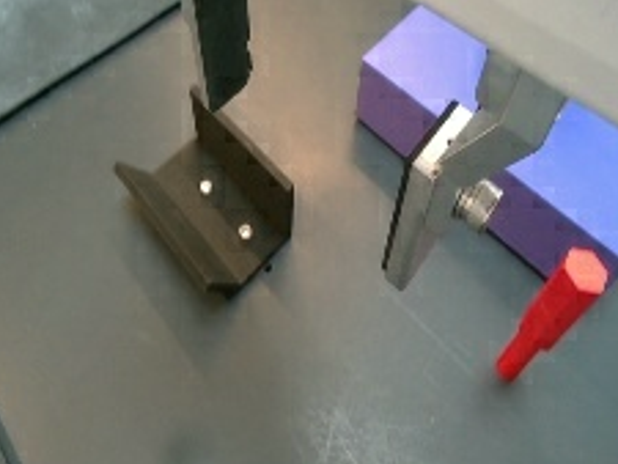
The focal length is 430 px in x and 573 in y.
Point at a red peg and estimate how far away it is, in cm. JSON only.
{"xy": [580, 278], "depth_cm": 22.4}
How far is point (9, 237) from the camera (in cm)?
35.7
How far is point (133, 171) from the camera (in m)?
0.352
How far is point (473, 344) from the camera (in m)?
0.317
